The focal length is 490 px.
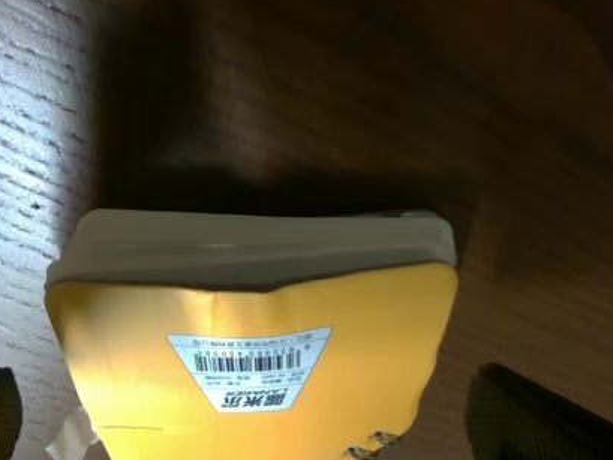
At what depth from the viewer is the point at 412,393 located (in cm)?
11.9

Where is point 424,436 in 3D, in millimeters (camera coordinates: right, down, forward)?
(37, 66, 161)

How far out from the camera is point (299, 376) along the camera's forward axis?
0.10 meters

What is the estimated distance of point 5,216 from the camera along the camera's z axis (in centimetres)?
9.5

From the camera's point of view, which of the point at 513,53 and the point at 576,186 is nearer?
the point at 513,53

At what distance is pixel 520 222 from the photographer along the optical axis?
117 millimetres

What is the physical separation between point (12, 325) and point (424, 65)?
0.11m

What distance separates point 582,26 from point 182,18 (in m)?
0.07

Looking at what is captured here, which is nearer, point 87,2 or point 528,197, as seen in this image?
point 87,2

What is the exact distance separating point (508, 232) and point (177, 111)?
3.13 inches

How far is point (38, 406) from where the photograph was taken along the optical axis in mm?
129

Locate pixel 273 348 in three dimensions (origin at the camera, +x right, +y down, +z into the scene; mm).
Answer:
(-7, 23, 96)

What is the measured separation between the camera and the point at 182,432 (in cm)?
11.2

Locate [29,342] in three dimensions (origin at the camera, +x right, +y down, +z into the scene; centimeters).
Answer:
(-7.0, 2.9, 11.5)

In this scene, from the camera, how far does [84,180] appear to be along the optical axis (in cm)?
9.3

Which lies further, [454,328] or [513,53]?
[454,328]

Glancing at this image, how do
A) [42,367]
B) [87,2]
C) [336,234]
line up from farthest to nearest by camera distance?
[42,367]
[336,234]
[87,2]

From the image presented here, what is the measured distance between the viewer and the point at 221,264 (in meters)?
0.09

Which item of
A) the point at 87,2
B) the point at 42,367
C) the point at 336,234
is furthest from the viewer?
the point at 42,367

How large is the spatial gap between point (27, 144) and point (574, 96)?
0.349 feet

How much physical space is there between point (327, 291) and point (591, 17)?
68mm

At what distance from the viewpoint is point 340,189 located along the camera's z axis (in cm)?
10.4
